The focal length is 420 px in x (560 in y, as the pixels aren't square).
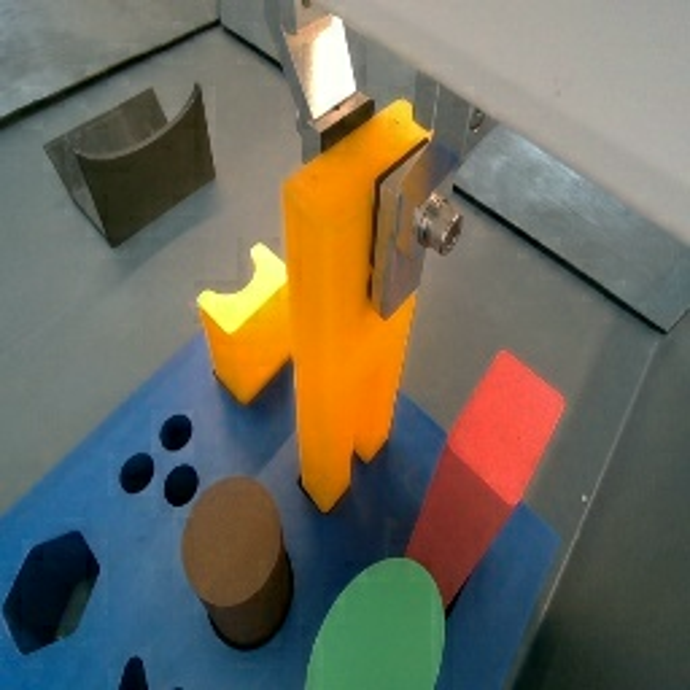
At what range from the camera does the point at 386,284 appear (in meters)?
0.13

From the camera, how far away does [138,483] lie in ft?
0.82

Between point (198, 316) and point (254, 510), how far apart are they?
21.1 centimetres

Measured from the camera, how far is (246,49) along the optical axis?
0.58 m

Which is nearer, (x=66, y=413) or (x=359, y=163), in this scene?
(x=359, y=163)

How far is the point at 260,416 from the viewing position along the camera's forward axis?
256 millimetres

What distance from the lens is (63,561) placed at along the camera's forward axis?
0.767 feet

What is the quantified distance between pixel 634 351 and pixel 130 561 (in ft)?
1.27

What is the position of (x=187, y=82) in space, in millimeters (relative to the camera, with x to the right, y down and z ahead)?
(-192, -256, 538)

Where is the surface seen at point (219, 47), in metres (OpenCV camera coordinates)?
(-0.163, -0.315, 0.584)

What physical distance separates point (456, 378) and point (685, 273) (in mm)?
206

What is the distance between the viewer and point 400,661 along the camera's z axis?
105 mm

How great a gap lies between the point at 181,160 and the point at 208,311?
232 millimetres

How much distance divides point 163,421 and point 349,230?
0.594ft

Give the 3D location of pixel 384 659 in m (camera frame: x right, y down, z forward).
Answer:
(0.012, 0.059, 0.105)

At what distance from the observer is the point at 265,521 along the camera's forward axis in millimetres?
174

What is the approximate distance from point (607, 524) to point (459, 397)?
11.2cm

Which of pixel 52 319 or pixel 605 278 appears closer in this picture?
pixel 52 319

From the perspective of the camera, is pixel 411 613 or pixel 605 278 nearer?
pixel 411 613

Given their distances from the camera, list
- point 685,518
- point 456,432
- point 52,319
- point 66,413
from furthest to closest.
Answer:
point 52,319 → point 66,413 → point 685,518 → point 456,432

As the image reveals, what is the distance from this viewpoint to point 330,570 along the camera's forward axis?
215 mm

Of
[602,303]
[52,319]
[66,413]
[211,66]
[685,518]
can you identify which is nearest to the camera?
[685,518]

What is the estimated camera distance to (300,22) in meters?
0.11
